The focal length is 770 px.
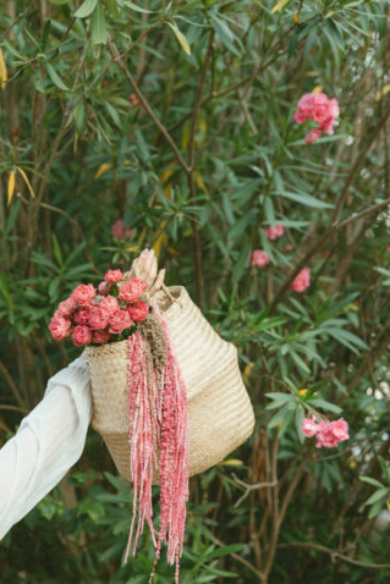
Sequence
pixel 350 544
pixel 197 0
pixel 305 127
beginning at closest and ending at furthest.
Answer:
pixel 197 0
pixel 305 127
pixel 350 544

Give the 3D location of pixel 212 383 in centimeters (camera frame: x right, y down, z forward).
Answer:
(3, 17, 148)

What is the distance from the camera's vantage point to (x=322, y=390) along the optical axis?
2570 millimetres

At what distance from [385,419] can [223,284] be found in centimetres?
73

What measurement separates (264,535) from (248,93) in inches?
59.2

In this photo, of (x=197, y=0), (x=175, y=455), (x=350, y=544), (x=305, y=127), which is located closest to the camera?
(x=175, y=455)

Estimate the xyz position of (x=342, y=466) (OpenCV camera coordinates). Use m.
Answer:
(0.55, 0.64, 2.86)

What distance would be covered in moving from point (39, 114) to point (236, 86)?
1.83ft

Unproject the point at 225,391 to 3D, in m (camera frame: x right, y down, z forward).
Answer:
(0.06, 0.19, 1.52)

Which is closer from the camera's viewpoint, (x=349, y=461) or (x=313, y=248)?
(x=313, y=248)

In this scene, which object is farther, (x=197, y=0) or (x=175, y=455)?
(x=197, y=0)

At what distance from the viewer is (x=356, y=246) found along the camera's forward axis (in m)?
2.64

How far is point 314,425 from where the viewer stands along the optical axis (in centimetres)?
198

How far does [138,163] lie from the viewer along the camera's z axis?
240 centimetres

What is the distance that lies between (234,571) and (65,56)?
6.29 feet

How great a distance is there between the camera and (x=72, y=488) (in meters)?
2.77

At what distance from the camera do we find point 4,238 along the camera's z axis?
2.41 metres

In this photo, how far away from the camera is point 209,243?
2616mm

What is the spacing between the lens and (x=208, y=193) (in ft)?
8.56

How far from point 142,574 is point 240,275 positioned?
0.92m

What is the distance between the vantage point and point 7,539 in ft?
7.89

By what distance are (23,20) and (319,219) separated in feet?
3.94
